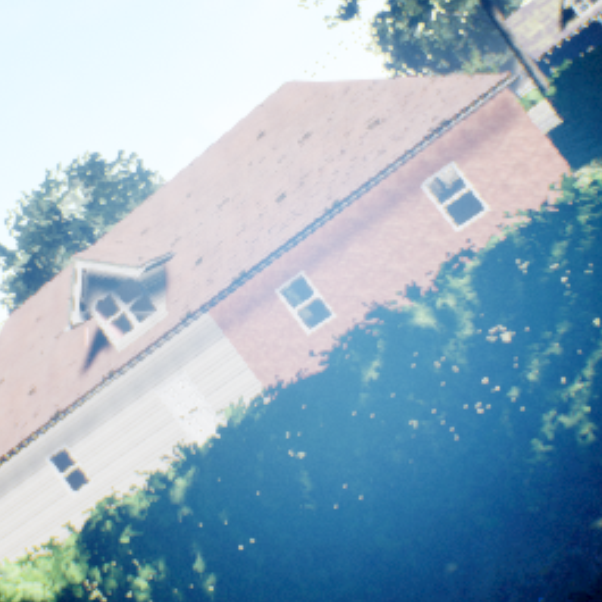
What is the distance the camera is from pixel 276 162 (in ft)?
73.3

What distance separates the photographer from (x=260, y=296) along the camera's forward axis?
2099cm

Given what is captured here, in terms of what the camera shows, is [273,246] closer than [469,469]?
No

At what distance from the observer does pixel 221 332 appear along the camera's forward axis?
70.7ft

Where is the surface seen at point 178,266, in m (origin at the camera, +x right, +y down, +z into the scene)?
(-4.01, -1.14, 22.97)

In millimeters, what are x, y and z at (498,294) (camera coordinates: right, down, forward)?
(1666, -88, 6466)

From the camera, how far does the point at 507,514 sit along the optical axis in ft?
24.5

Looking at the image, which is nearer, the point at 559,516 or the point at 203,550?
the point at 559,516

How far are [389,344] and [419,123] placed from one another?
13.5m

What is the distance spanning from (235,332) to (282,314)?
1.58m

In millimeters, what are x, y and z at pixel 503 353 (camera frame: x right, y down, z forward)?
(1722, 423, 6600)

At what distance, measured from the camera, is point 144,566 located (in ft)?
25.1

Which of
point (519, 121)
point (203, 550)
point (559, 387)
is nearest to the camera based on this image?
point (559, 387)

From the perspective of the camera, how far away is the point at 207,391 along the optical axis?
2211 centimetres

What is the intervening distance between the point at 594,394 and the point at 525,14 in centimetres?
6432

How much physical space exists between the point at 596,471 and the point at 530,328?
1384 mm

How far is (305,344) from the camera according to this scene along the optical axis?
69.1 ft

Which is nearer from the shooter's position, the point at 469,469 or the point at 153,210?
the point at 469,469

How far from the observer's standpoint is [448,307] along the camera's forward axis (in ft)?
22.0

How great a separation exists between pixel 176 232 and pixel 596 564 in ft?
64.6

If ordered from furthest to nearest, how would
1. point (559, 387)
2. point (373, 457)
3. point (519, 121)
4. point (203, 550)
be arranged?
point (519, 121) → point (203, 550) → point (373, 457) → point (559, 387)

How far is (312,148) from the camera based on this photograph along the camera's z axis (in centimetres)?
2151

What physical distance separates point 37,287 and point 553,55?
47847 millimetres
